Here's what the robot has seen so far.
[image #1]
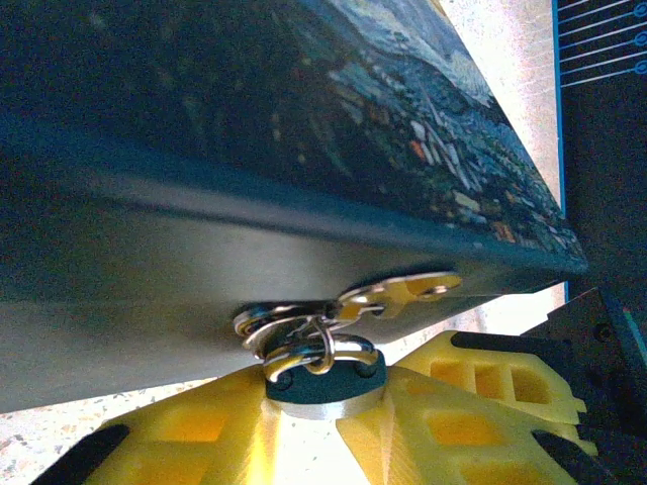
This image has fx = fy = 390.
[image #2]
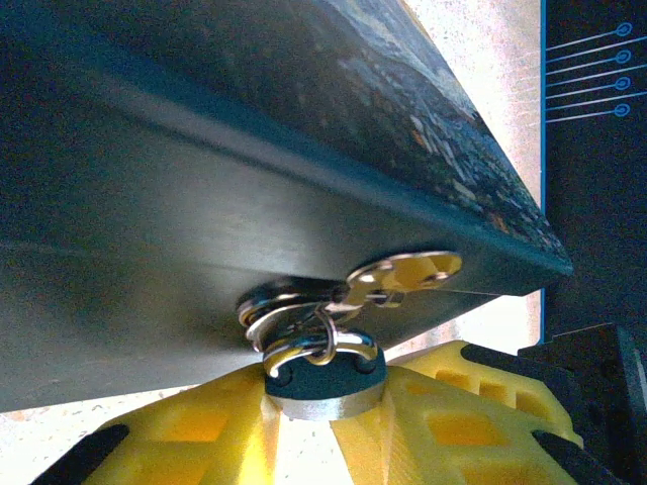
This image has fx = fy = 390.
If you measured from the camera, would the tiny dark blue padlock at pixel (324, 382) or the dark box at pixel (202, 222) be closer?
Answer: The dark box.
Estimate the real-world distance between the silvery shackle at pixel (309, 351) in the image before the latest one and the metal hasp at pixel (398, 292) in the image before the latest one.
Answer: 2.0cm.
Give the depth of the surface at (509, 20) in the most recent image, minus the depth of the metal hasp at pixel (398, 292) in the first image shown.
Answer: 38.5cm.
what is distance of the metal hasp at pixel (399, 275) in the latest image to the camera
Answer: 6.2cm.
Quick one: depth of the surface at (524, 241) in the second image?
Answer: 7.7cm.
